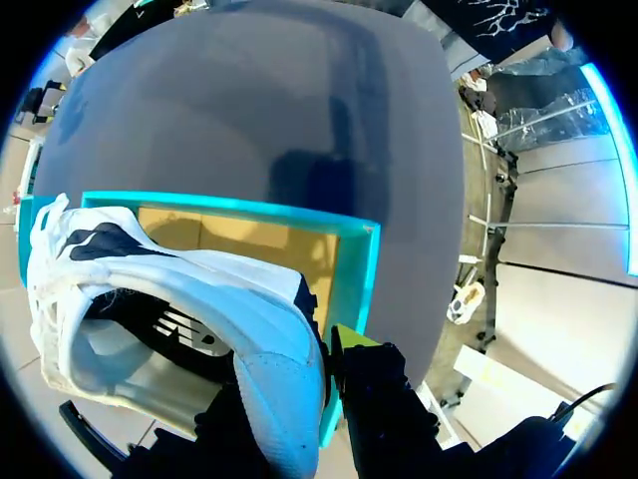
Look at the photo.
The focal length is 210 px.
1. please estimate depth for the point at (x=333, y=305)
In cm, please.
28.3cm.
2. please estimate depth for the point at (x=461, y=137)
In cm, please.
32.5cm.
3. please estimate depth for the point at (x=419, y=202)
In cm, please.
32.1cm.
4. please estimate depth for the point at (x=453, y=317)
In cm, please.
106.8cm.
